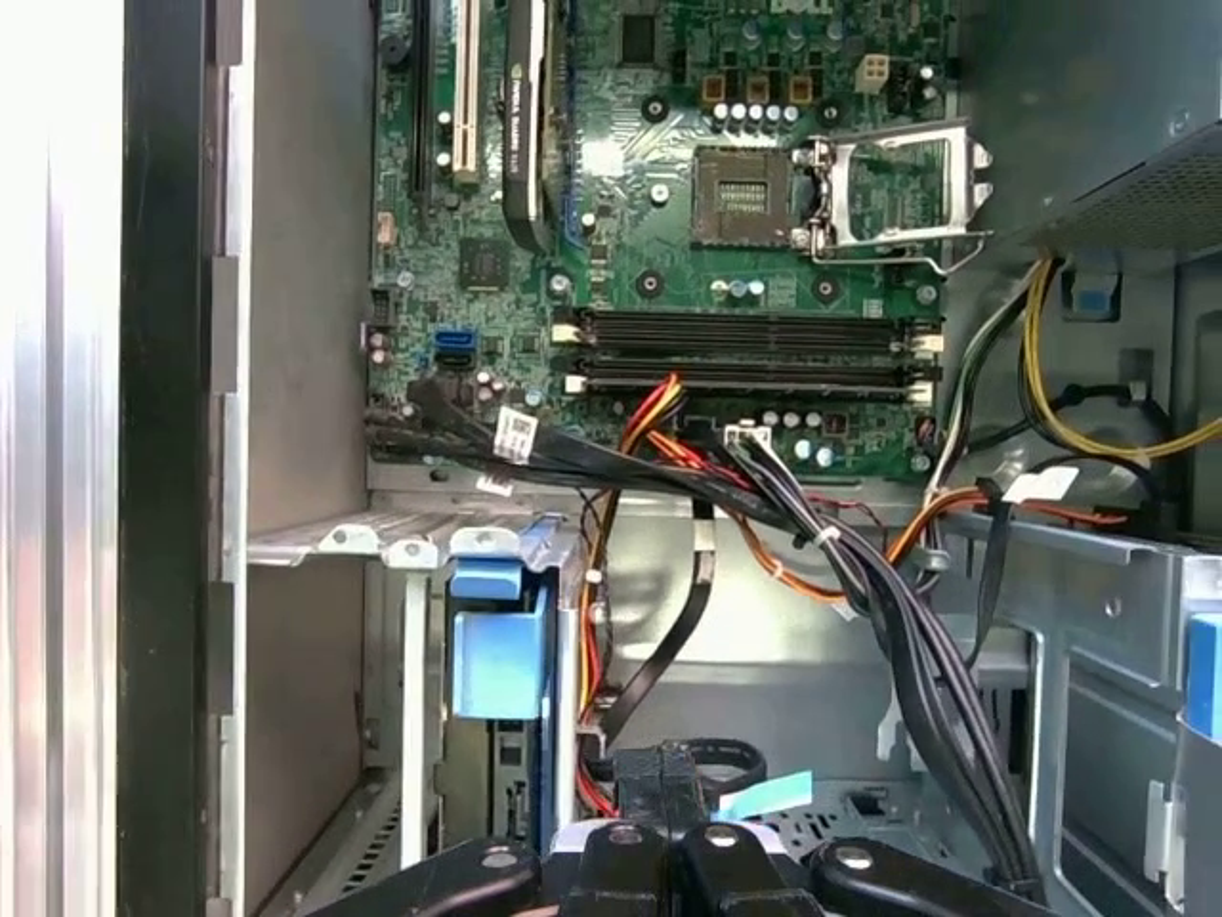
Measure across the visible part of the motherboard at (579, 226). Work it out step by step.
Real span ≈ 20.0 cm
Edges: (376, 218), (854, 238)
Apparent span = √((854 - 376)² + (238 - 218)²) = 478 px
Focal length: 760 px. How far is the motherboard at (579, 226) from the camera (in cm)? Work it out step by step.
Depth = focal length × real span / apparent span = 760 × 20.0 / 478 = 31.8 cm
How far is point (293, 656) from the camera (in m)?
0.26
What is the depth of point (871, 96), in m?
0.32
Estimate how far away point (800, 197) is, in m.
0.32
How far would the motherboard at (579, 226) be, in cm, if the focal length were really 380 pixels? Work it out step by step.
Depth = focal length × real span / apparent span = 380 × 20.0 / 478 = 15.9 cm
